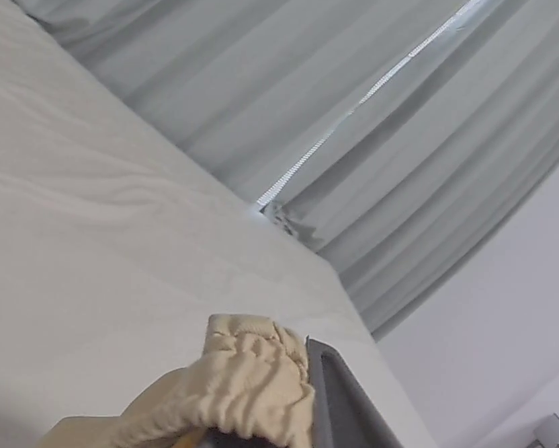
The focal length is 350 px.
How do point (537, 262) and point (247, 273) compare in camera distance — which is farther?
point (537, 262)

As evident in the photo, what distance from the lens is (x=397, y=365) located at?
6.865 feet

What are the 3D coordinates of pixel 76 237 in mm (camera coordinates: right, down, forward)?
(-299, 27, 478)

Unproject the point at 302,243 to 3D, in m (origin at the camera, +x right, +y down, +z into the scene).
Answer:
(0.103, 0.089, 1.609)

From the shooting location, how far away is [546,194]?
187.8 cm

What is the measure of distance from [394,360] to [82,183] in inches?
82.69

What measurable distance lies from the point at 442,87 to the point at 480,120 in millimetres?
390

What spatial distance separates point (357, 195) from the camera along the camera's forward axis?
151.5cm

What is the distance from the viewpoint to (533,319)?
1734mm

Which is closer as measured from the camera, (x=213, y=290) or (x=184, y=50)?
(x=213, y=290)

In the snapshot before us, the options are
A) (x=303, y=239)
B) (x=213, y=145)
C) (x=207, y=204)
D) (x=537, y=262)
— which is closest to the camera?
(x=207, y=204)

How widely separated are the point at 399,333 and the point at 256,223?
141.3cm

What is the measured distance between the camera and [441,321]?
2.040 m

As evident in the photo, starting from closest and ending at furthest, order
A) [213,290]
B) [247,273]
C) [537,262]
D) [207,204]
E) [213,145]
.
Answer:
[213,290], [247,273], [207,204], [213,145], [537,262]

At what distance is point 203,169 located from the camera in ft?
4.040

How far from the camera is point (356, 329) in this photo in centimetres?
129.4

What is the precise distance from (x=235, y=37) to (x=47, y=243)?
87.6 cm

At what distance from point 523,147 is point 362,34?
124.6 centimetres

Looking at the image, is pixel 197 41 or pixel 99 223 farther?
pixel 197 41

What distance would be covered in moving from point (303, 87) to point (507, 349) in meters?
1.860

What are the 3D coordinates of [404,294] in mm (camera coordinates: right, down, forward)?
(745, 439, 2030)

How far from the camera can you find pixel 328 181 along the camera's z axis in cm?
145.9

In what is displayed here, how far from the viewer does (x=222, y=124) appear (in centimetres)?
118.8
